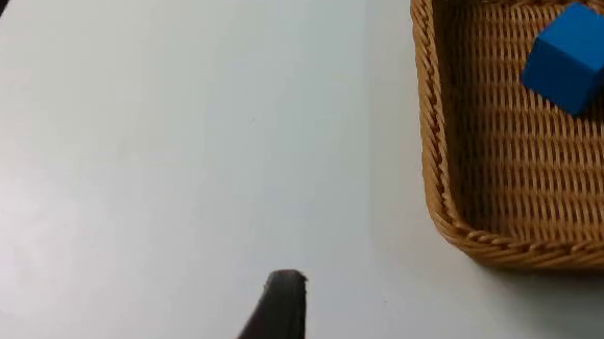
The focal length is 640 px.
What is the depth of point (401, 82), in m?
0.532
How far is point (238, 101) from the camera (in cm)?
52.6
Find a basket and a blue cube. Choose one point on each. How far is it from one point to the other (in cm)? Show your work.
Basket: at (424, 76), depth ≈ 45.4 cm
Blue cube: at (575, 57), depth ≈ 45.7 cm
Offset in the image plane ≈ 10.8 cm
Depth offset = 45.7 - 45.4 = 0.3 cm
Straight-line distance = √(offset in the image plane² + depth offset²) = √(10.8² + 0.3²) = 10.8 cm
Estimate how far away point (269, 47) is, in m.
0.562
